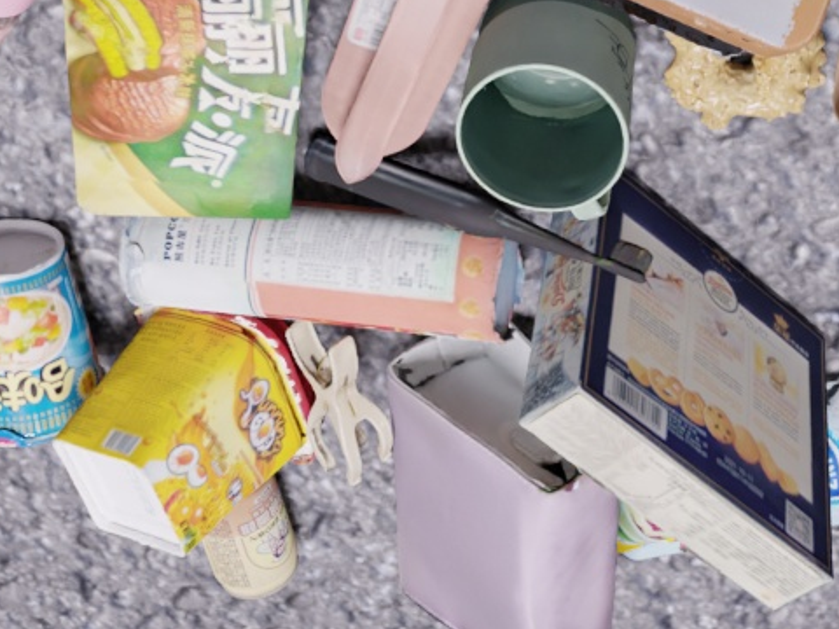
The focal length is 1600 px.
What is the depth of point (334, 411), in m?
0.90
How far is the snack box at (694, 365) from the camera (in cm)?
84.6
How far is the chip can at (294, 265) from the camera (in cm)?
88.7
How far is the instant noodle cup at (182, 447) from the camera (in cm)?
93.5
